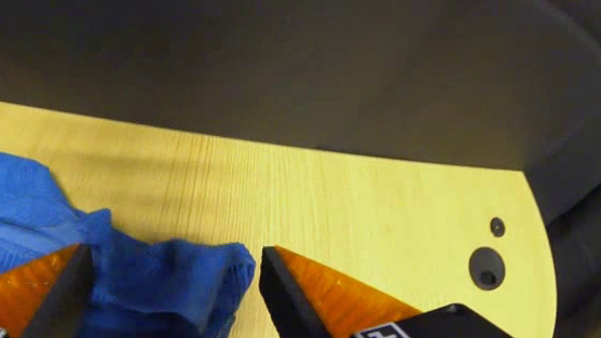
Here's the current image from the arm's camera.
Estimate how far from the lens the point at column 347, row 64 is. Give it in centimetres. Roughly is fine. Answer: Estimated at 24 centimetres.
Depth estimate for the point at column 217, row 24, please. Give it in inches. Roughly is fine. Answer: Around 8 inches.
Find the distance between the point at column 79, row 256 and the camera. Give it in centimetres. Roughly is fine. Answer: Somewhere near 12 centimetres.
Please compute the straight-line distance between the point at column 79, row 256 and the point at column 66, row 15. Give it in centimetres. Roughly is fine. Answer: About 18 centimetres apart.
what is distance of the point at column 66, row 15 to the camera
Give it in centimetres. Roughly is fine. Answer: It's about 17 centimetres away.
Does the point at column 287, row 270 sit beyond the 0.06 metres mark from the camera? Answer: Yep
